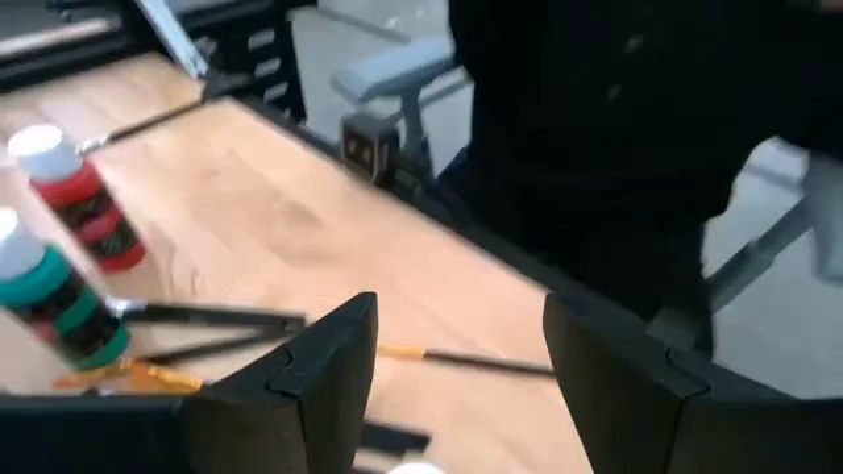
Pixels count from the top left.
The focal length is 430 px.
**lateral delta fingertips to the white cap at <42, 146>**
9.1 in left.

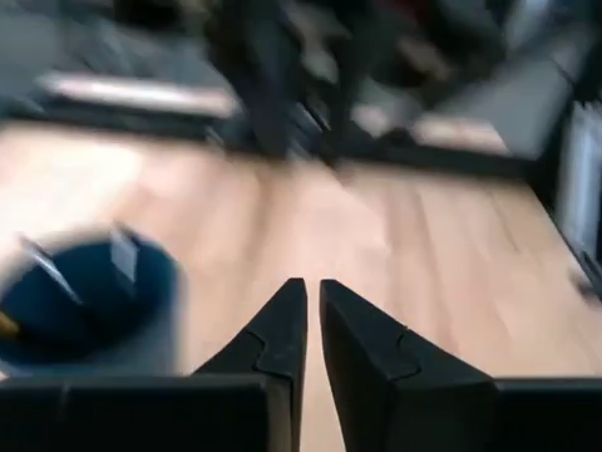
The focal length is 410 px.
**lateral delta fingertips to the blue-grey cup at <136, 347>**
2.9 in left.

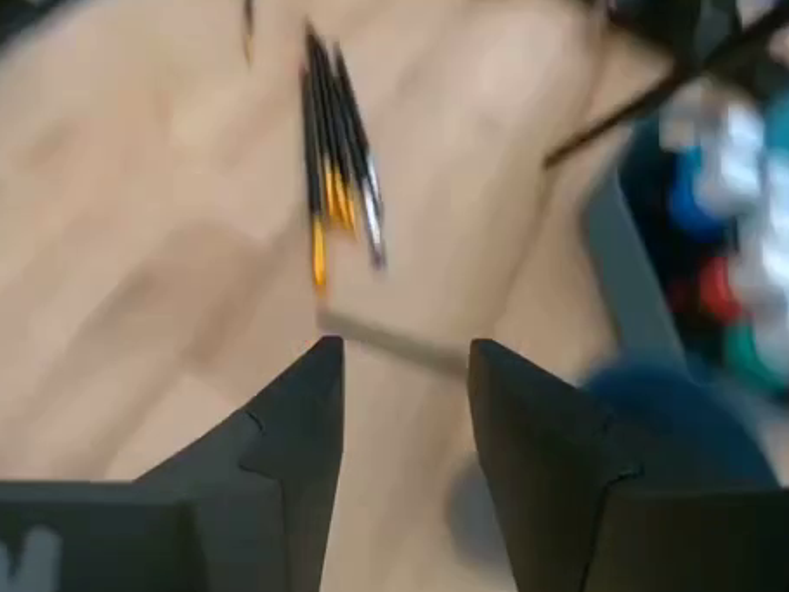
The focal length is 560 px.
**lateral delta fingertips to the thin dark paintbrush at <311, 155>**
1.7 in left.

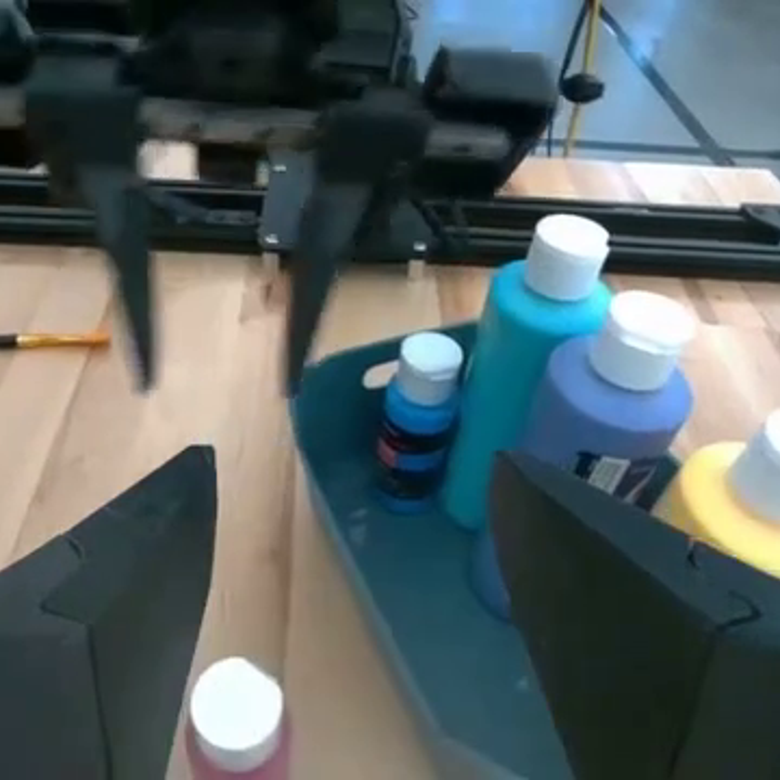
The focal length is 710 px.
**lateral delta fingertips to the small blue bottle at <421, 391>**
1.7 in right.

